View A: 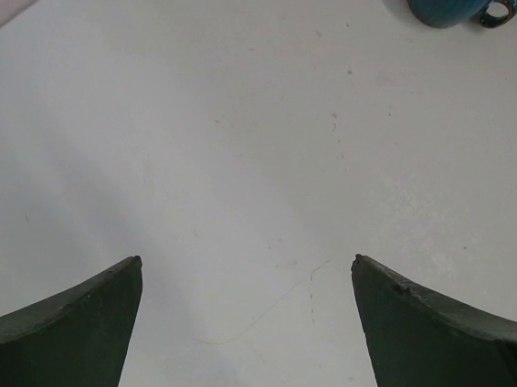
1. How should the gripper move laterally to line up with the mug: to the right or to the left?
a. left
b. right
b
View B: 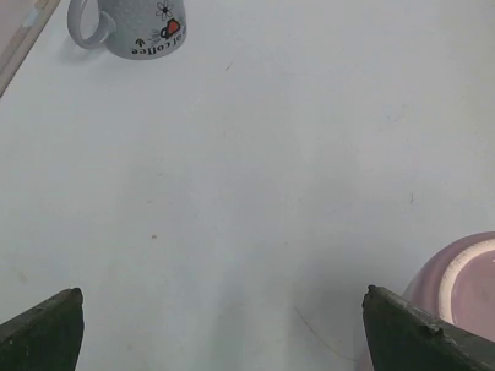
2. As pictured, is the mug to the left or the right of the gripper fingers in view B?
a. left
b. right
a
